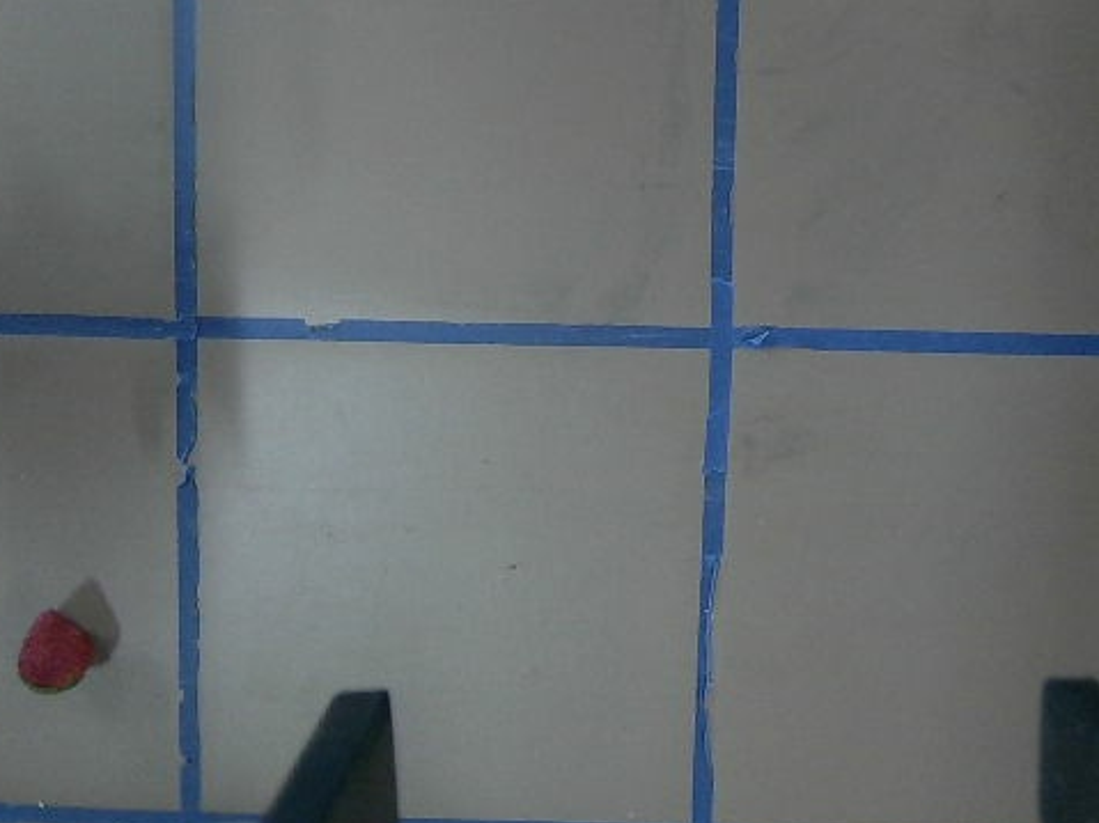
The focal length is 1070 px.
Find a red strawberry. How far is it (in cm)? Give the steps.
Location: (58, 654)
Edges: (27, 637), (84, 676)
Span in the image = sqrt((84 - 27)^2 + (676 - 637)^2) = 69 px
Physical span ≈ 3.0 cm
Depth = focal length * physical span / span in the image = 1070 * 3.0 / 69 = 46.5 cm
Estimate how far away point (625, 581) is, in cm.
48.8
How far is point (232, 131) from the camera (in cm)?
47.2
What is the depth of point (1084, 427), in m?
0.479
